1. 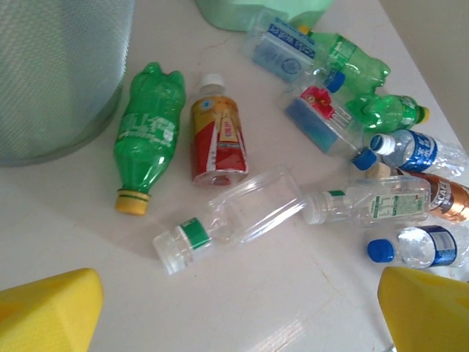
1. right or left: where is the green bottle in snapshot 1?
left
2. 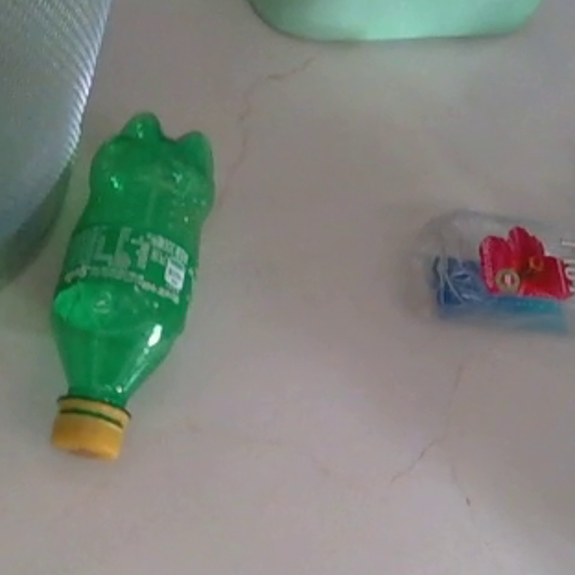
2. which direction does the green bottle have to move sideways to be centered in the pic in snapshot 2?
right
